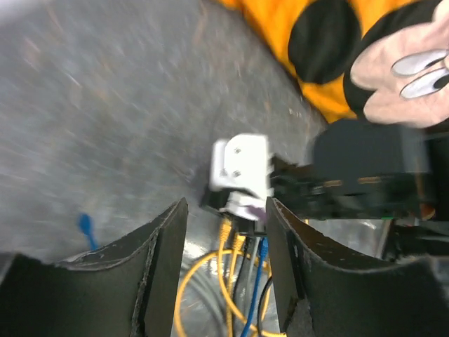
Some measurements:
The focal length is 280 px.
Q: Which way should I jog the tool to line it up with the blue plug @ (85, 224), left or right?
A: The blue plug @ (85, 224)? left.
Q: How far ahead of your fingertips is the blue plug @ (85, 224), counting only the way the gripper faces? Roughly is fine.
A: 7cm from the fingertips.
